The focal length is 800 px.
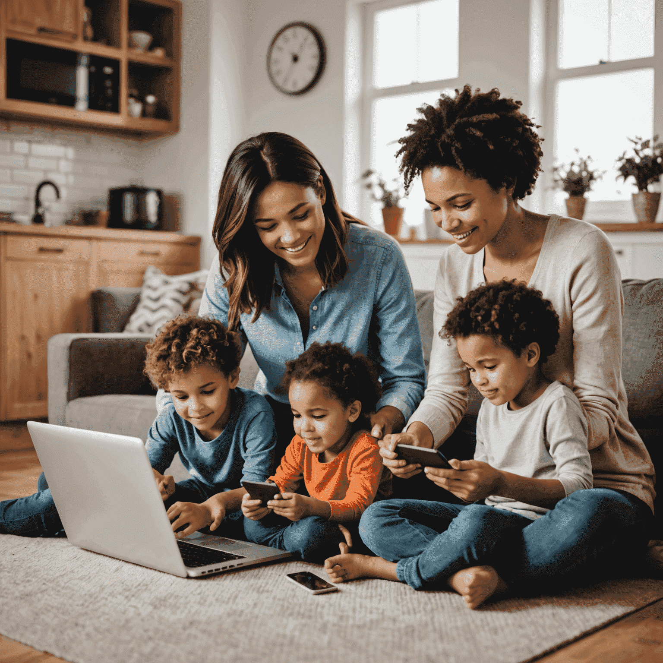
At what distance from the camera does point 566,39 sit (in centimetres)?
373

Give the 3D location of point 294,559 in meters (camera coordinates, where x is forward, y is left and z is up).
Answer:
(1.71, 0.08, -0.49)

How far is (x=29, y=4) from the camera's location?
409 cm

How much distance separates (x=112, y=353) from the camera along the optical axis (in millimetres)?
2736

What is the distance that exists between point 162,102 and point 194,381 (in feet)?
11.5

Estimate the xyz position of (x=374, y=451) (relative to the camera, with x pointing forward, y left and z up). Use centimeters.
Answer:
(168, -9, -25)

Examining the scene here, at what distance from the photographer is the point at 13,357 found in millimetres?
3889

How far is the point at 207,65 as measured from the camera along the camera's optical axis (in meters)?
4.59

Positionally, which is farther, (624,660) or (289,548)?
(289,548)

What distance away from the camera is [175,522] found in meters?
1.63

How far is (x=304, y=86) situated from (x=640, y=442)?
3.44 metres

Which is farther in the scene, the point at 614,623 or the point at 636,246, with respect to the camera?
the point at 636,246

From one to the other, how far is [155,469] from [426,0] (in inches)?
127

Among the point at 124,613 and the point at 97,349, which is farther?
the point at 97,349

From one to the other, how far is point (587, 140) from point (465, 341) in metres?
2.49

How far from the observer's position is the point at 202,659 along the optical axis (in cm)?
118

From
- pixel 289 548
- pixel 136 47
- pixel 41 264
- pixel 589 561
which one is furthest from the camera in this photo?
pixel 136 47

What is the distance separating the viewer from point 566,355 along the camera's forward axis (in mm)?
1614

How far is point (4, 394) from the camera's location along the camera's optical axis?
3848 mm

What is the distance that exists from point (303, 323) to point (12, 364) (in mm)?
2446

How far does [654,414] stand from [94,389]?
179 centimetres

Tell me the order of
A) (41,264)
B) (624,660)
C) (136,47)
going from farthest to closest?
(136,47), (41,264), (624,660)

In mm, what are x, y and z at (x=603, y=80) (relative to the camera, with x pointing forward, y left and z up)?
(3641, -1244, 1146)
